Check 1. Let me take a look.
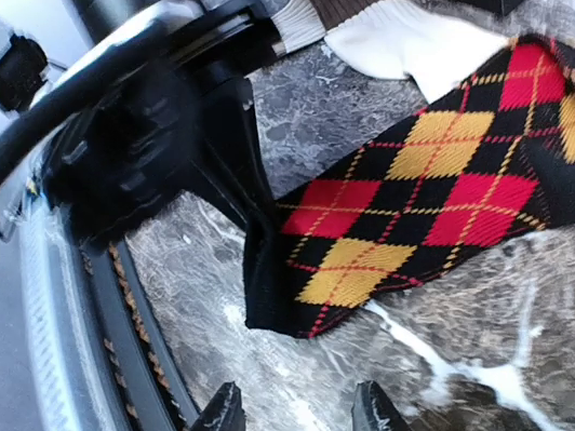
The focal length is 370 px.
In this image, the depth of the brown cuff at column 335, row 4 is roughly 289 millimeters.
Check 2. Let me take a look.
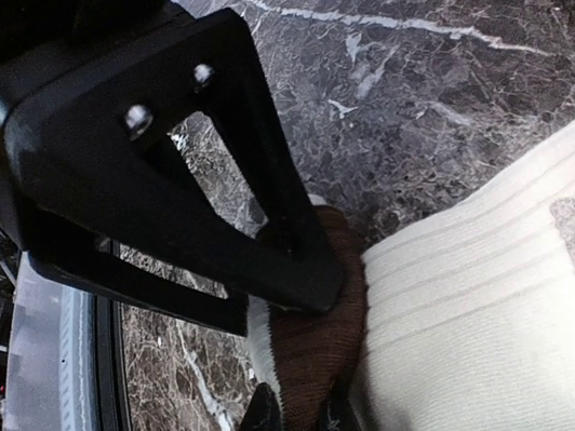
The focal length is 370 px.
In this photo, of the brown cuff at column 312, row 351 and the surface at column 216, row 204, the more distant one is the surface at column 216, row 204.
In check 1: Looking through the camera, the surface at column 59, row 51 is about 547 millimeters away.
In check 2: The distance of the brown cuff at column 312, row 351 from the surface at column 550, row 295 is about 58 millimeters.
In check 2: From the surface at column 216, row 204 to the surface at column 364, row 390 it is 116 millimeters.
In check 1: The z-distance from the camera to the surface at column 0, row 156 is 59 millimeters.
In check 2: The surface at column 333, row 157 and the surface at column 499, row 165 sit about 62 millimeters from each other.
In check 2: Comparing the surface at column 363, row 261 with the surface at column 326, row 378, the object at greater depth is the surface at column 363, row 261.
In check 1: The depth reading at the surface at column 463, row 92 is 157 millimeters.
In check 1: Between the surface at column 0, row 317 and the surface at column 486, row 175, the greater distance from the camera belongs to the surface at column 0, row 317.
